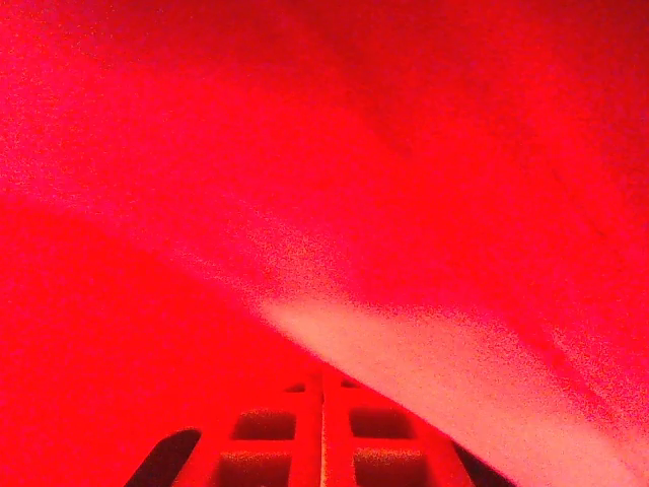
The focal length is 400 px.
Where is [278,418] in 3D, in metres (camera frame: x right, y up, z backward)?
(-0.008, -0.032, -0.072)

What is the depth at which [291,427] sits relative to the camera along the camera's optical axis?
70 millimetres

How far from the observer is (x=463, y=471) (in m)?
0.054

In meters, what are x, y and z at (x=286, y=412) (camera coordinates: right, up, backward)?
(-0.006, -0.031, -0.072)

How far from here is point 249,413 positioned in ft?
0.233

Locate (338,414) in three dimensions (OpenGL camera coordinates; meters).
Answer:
(0.003, -0.030, -0.069)

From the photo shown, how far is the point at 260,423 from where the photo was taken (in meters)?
0.072

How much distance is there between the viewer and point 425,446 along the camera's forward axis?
0.060 metres

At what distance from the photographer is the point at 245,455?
0.195 feet

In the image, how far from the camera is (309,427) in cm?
6.5

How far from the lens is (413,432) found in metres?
0.067

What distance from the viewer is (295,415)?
0.070m
